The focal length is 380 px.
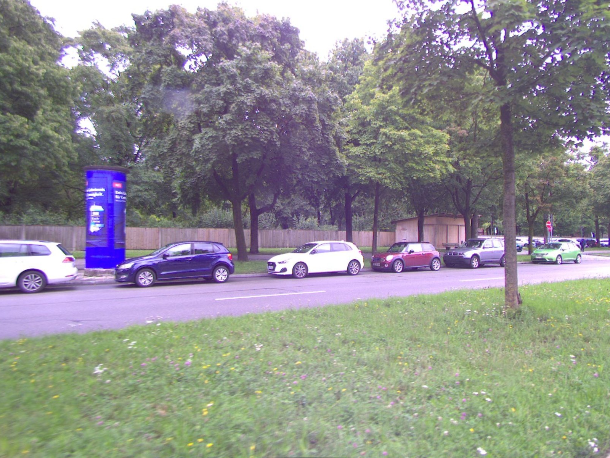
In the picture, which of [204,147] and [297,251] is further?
[297,251]

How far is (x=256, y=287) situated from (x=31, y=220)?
26553mm

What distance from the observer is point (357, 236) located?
43.4m

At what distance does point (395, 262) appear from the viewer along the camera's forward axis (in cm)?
1758

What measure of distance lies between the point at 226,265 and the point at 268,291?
425 centimetres

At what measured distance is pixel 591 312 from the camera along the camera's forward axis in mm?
6054

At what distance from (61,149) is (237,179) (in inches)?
343

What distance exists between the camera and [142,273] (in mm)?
12054

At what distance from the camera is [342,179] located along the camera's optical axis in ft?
80.8

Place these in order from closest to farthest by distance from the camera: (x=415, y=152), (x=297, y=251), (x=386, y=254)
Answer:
1. (x=297, y=251)
2. (x=386, y=254)
3. (x=415, y=152)

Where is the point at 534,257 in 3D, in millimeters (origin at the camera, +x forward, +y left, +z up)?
(25156, -15575, -1831)

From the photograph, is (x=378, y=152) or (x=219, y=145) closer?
(x=219, y=145)

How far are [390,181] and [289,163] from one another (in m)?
5.18

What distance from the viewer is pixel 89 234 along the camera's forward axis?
14.2 m

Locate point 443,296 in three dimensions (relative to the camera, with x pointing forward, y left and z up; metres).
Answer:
(7.43, -2.77, -1.30)

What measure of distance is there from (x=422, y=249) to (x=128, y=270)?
13.2 m

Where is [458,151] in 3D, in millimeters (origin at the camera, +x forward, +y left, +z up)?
(7579, -3120, 1508)

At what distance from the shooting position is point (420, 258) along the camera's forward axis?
1835 cm

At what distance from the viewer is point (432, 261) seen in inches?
735

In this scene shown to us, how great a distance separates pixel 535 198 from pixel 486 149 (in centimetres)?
2664

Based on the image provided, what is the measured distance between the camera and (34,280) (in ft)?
35.7

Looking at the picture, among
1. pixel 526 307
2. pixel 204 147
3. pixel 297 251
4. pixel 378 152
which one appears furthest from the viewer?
pixel 378 152

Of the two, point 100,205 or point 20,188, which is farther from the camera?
point 20,188
